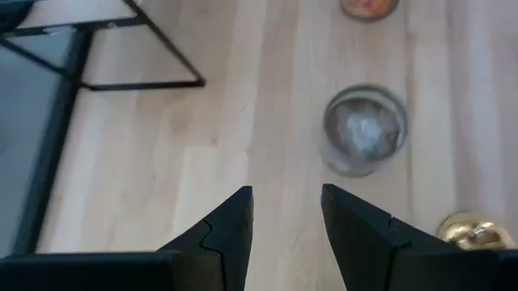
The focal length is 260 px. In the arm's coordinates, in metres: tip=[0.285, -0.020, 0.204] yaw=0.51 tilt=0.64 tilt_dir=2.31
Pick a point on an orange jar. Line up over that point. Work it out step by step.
Orange jar: pixel (369, 13)
Going straight down, the gripper lands at: (299, 211)
Error right in the picture: about 0.099 m
Error up in the picture: about 0.243 m
Picture right, in the arm's axes = (cos(yaw), sin(yaw)) = (cos(0.51), sin(0.51)) = (0.873, 0.488)
Picture up, in the arm's axes = (-sin(yaw), cos(yaw)) = (-0.488, 0.873)
Move = error right * picture right + error up * picture up = 0.099 * (0.873, 0.488) + 0.243 * (-0.488, 0.873) = (-0.032, 0.260) m
New position = tip + move = (0.285, -0.020) + (-0.032, 0.260) = (0.253, 0.240) m
Distance to move = sqrt((-0.032)^2 + 0.260^2) = 0.262 m
Lined up already (within 0.02 m)? 0.262 >= 0.02, so no
